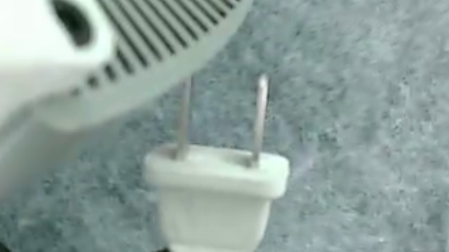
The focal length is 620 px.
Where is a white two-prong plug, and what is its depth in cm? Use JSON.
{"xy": [217, 192], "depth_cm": 11.7}
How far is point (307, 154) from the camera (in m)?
0.203
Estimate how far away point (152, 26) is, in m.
0.099
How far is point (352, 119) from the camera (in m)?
0.207
